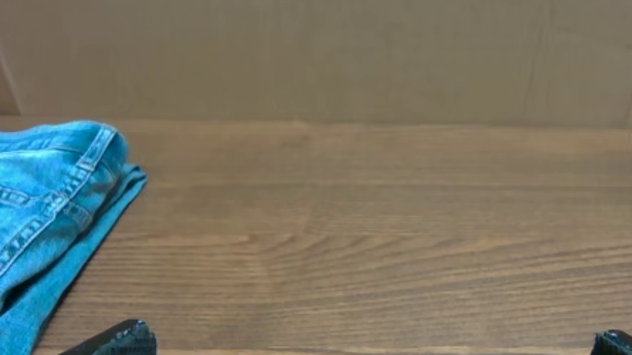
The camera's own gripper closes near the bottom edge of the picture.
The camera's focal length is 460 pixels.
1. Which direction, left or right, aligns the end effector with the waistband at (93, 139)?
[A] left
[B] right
A
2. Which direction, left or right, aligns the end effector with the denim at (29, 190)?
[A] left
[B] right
A
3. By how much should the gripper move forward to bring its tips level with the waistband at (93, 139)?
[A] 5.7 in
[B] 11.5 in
B
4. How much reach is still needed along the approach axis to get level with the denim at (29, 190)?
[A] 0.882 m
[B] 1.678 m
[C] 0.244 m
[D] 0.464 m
C
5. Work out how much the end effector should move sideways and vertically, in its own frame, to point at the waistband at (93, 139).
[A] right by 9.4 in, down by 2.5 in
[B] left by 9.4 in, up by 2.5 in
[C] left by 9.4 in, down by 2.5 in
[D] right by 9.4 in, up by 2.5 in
C
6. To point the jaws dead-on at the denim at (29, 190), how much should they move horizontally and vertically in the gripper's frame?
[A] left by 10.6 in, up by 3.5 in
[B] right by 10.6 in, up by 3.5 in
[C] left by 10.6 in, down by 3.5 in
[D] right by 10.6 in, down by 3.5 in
C
